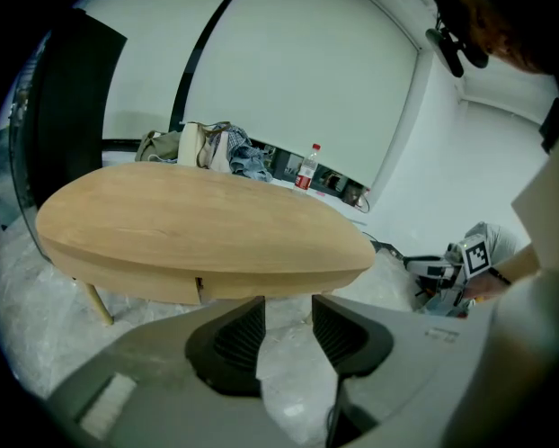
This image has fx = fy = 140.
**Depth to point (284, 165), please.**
101.4 centimeters.

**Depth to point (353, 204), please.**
122.0 centimeters.

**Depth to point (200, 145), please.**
63.0 centimeters.

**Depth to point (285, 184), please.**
102.7 centimeters.

